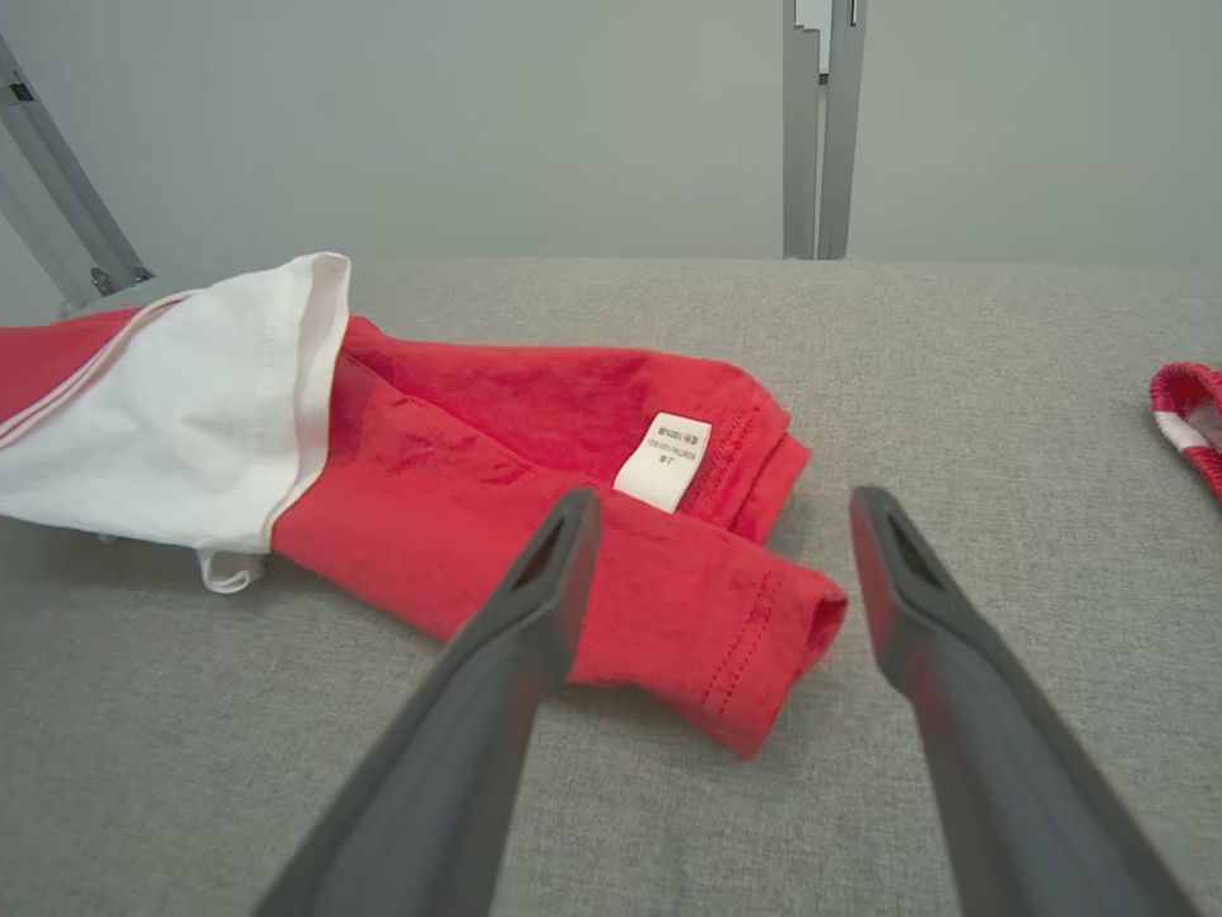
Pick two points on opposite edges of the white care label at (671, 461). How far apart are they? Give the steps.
Real size ≈ 2.2 cm
Edges: (640, 445), (694, 474)
Apparent size = √((694 - 640)² + (474 - 445)²) = 61 px
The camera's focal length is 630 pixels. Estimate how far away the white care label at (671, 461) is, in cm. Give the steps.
Depth = focal length · real size / apparent size = 630 · 2.2 / 61 = 22.7 cm
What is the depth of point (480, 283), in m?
0.443
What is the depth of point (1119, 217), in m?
0.657
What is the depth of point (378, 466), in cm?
25.0
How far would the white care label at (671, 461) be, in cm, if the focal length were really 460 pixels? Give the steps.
Depth = focal length · real size / apparent size = 460 · 2.2 / 61 = 16.6 cm
